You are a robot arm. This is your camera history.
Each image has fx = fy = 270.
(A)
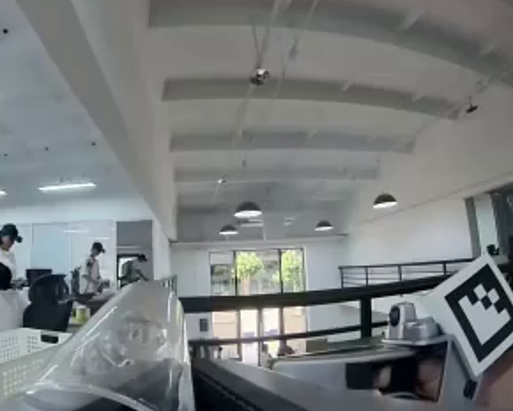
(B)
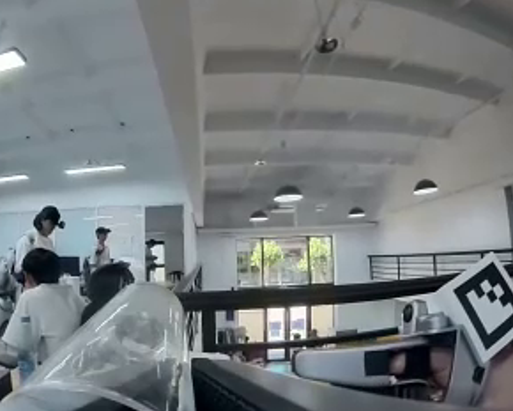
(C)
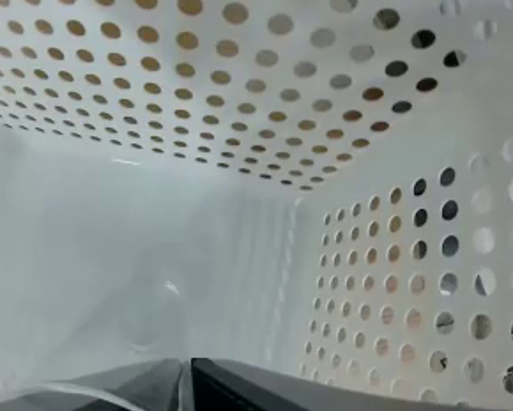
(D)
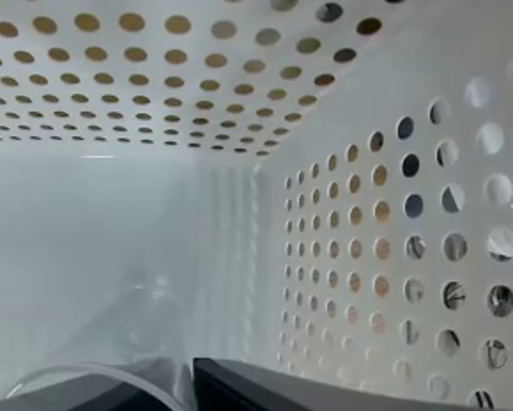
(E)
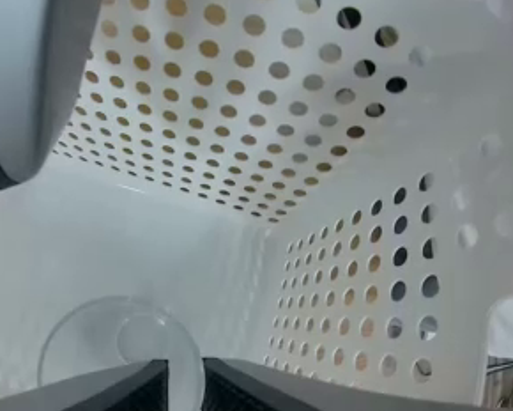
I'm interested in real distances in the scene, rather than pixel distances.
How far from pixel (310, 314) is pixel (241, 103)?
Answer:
About 0.4 feet
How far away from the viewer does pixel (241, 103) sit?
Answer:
About 0.4 feet
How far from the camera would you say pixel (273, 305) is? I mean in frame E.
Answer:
About 0.7 feet
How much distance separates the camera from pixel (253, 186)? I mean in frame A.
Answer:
About 22.1 feet
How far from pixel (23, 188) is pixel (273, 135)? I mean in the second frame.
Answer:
About 17.4 feet
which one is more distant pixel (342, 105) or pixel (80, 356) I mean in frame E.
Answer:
Pixel (80, 356)
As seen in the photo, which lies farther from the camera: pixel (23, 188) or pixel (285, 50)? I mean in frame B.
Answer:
Pixel (23, 188)
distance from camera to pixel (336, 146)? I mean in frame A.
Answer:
About 18.8 feet
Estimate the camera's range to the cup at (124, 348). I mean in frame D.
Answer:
About 0.5 feet
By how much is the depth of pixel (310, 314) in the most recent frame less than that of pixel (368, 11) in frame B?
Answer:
8.8 feet
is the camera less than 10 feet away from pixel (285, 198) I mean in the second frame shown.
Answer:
No
